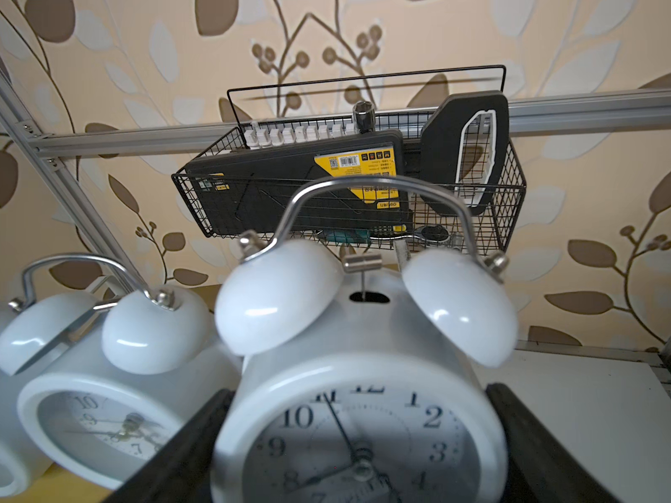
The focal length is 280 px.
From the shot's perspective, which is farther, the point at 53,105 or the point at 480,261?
the point at 53,105

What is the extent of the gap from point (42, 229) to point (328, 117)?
64.8 cm

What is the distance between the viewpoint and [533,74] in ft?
1.04

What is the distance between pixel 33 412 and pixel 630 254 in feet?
2.07

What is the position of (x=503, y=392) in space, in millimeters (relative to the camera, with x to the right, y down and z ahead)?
(52, 41, 84)

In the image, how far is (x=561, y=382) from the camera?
0.46m

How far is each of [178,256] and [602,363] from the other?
88.8 centimetres

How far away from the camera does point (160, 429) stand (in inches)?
5.21

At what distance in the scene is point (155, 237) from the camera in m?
0.68

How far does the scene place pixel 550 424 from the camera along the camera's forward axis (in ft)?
1.37

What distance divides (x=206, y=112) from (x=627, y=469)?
2.594 feet

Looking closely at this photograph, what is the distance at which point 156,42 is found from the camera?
0.43 meters

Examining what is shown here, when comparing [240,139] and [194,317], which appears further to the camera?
[240,139]

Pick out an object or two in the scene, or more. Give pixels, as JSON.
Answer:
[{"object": "twin-bell clock", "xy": [361, 348]}]

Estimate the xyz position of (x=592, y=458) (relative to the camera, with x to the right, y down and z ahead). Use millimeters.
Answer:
(368, 277, 379)

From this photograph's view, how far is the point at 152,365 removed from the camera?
0.11 meters

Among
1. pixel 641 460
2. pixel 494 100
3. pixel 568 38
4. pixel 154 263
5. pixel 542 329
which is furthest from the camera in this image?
pixel 154 263

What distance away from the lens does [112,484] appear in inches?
5.74
